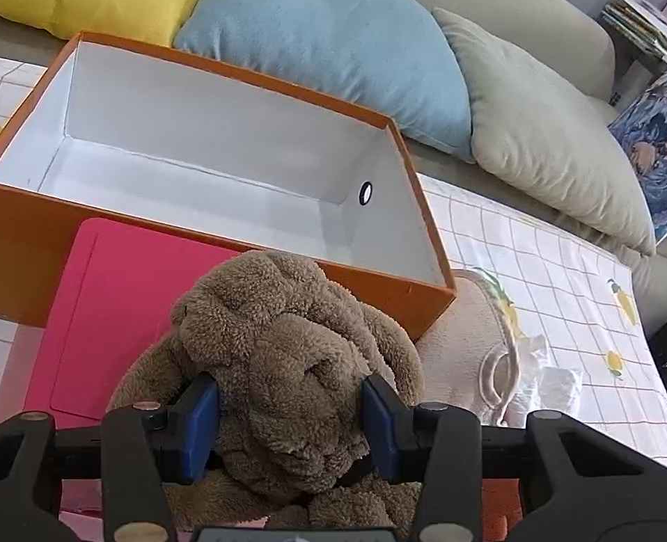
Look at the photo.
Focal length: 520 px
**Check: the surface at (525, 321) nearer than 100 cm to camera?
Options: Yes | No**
Yes

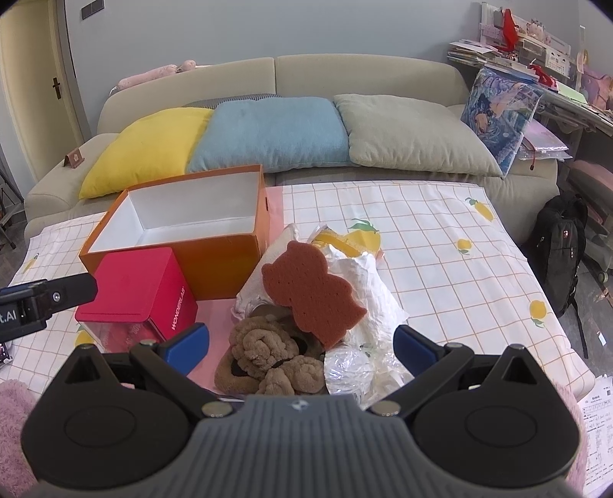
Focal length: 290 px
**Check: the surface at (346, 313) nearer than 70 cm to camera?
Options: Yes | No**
Yes

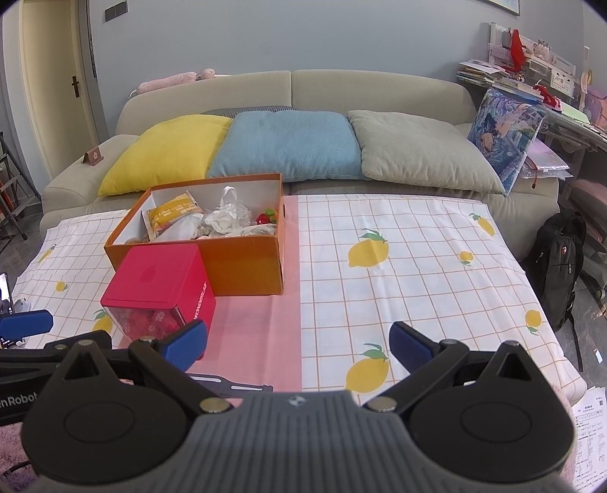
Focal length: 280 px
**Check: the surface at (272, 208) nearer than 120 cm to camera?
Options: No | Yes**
Yes

